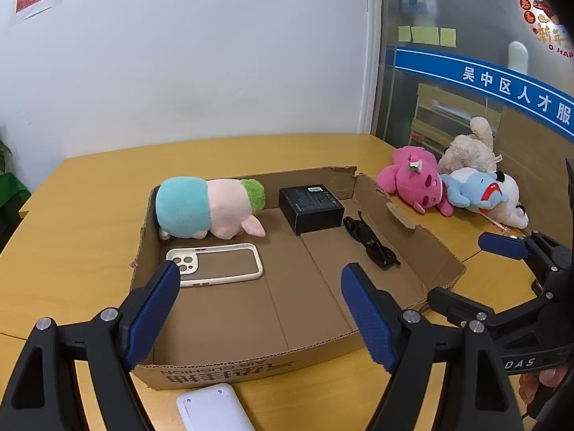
[request] What sign is the plush toy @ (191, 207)'s horizontal offset from centre if leftward counts as positive, negative or positive?
[reply] positive
[request] Should a rope on the plush toy be pulled leftwards to centre it in the frame?
[reply] no
